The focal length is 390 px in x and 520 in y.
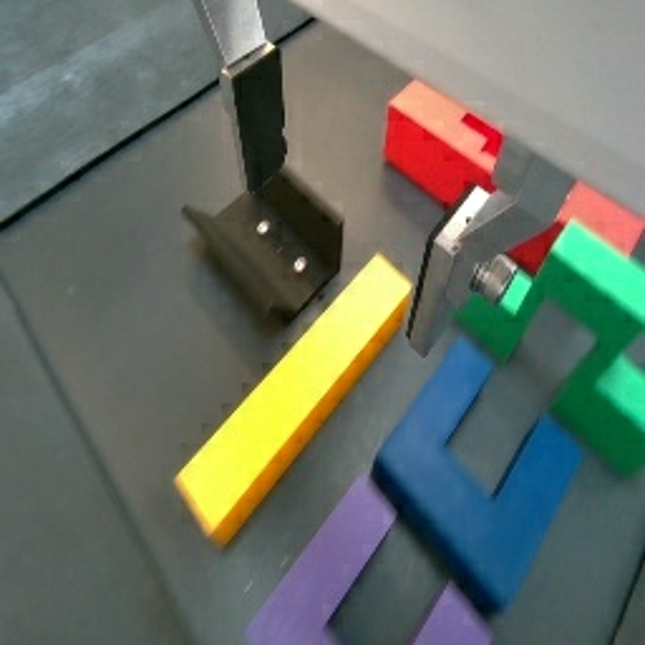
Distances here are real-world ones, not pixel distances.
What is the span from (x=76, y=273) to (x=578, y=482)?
0.44 metres

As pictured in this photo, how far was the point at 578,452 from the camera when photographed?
0.861 ft

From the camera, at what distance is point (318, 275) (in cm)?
36.0

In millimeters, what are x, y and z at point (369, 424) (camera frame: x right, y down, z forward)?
(42, 59, 304)

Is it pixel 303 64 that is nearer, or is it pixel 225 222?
pixel 225 222

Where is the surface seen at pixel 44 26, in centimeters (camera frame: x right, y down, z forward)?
(-28.2, -23.0, 40.5)

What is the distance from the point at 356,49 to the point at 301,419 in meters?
0.43

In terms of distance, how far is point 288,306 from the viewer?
1.102ft

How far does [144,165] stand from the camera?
17.10 inches

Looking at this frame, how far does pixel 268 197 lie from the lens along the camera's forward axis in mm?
391

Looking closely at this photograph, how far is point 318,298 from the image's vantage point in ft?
1.17

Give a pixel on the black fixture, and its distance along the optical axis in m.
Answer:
(273,240), 0.377 m

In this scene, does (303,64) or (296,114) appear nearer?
(296,114)

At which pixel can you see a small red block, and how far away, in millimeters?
(437, 139), 371 millimeters

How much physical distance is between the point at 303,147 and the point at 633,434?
1.173ft

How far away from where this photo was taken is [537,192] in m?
0.09

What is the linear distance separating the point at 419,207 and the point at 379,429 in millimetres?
191

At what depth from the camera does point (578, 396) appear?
283 millimetres

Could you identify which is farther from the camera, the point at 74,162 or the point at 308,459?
the point at 74,162
